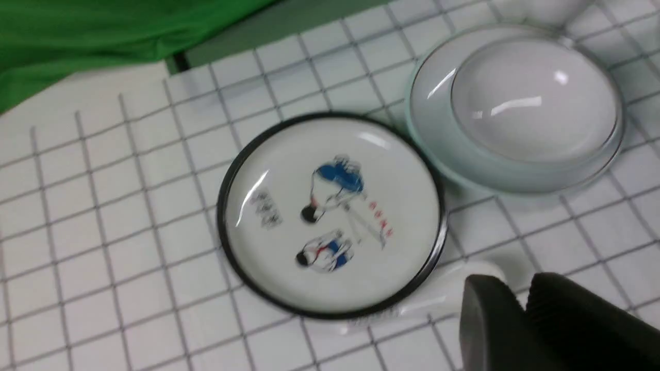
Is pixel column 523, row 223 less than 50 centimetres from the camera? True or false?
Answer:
True.
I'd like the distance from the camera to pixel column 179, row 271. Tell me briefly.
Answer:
Roughly 39.7 centimetres from the viewpoint.
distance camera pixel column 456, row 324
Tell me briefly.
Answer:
Roughly 36.0 centimetres from the viewpoint.
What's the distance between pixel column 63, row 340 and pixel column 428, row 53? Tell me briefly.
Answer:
It comes to 40.0 centimetres.
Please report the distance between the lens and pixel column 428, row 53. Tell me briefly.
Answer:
42.5 centimetres, roughly.
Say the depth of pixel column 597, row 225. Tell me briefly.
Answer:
37.5 centimetres or so.
